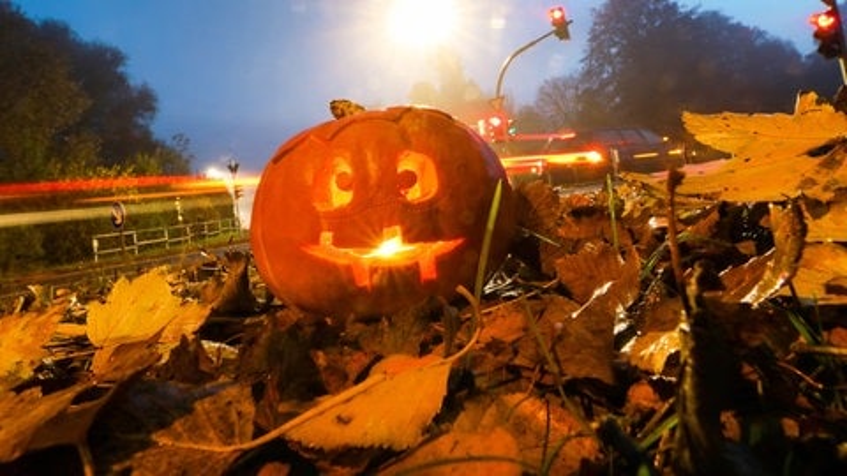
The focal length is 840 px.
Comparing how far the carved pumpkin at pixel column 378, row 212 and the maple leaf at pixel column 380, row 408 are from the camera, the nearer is the maple leaf.
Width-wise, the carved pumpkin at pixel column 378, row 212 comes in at 8 in.
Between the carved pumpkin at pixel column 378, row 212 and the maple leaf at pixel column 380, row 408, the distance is 7 in.
